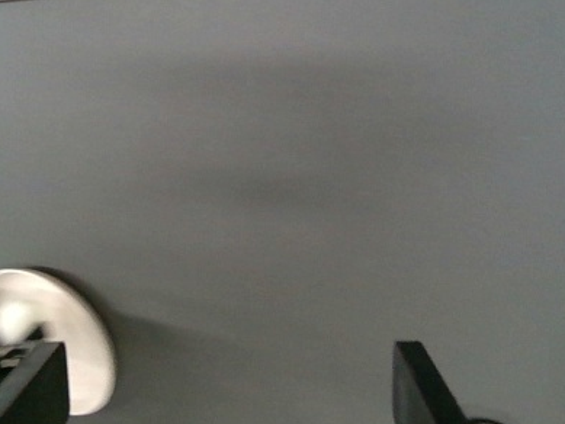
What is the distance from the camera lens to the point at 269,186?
47.8 cm

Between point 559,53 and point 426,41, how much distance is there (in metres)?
0.083

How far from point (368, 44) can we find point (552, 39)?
0.387 feet

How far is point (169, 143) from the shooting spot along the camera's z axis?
0.496 metres

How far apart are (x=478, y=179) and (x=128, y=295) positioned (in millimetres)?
379

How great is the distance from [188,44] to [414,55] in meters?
0.181

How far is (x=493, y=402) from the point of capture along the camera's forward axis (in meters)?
0.494

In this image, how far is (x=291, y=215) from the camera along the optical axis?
0.483 metres

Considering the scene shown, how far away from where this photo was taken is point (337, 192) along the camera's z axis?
0.458 metres

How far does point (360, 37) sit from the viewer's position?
39.5cm

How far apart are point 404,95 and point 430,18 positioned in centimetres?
5.7

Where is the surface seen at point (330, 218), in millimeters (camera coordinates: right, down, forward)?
(39, 5, 471)

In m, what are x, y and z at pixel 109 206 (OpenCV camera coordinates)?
(-0.174, -0.005, 0.558)

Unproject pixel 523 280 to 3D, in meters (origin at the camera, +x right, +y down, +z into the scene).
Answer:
(0.180, 0.051, 0.434)

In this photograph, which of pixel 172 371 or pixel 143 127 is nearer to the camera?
pixel 143 127

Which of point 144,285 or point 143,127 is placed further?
point 144,285

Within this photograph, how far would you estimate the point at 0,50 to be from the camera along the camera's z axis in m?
0.521

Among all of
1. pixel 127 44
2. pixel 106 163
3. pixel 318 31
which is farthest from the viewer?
pixel 106 163

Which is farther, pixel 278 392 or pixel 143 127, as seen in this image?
pixel 278 392

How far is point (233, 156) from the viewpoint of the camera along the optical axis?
1.567 ft

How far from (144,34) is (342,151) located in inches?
7.56

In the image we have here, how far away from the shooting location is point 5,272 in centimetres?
63.4

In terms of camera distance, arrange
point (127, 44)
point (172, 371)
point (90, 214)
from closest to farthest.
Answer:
point (127, 44) → point (90, 214) → point (172, 371)
